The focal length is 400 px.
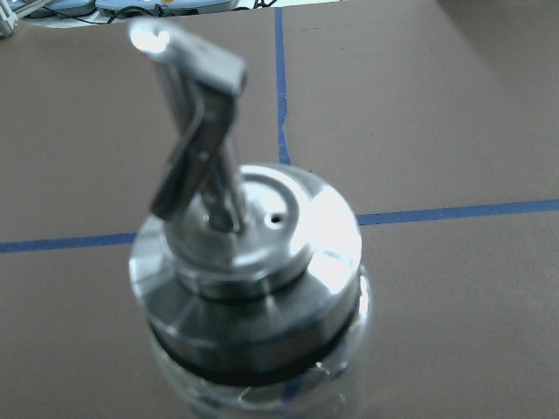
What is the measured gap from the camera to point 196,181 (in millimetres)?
85

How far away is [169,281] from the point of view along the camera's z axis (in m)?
0.102

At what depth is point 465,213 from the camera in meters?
0.300

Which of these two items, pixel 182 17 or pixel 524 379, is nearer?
pixel 524 379

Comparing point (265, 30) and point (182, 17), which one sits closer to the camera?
point (265, 30)

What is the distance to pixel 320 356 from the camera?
0.108 meters

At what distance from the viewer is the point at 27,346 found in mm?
255

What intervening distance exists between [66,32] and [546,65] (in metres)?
0.606

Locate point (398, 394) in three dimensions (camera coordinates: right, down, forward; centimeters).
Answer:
(6.5, 10.2, 22.0)

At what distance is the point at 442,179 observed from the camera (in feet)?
1.067

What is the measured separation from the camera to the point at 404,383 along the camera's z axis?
0.224 metres

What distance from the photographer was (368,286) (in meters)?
0.267

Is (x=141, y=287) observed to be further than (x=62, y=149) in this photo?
No

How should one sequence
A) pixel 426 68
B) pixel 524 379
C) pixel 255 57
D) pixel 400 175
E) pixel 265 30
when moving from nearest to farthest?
pixel 524 379 < pixel 400 175 < pixel 426 68 < pixel 255 57 < pixel 265 30

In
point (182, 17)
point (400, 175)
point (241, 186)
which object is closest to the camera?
point (241, 186)

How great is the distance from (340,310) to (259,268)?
23mm

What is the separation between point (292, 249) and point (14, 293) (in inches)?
10.58

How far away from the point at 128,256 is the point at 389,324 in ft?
0.621

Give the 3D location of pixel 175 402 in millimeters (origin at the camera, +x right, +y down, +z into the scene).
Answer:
(-59, 109, 226)

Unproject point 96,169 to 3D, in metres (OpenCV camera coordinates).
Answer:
(-0.167, -0.035, 0.366)

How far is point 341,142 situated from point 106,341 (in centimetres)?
24.5

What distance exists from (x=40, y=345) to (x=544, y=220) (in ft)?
1.158

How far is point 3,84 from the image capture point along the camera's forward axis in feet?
1.590
